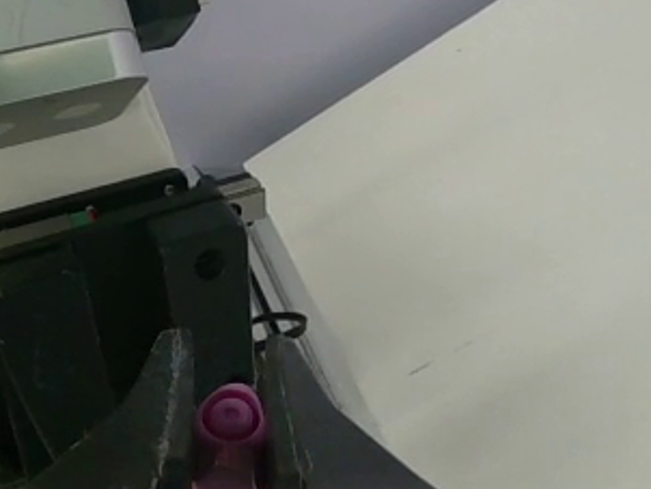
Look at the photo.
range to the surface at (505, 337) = 55 centimeters
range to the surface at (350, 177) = 69 centimeters
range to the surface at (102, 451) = 9 centimeters
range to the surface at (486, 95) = 68 centimeters
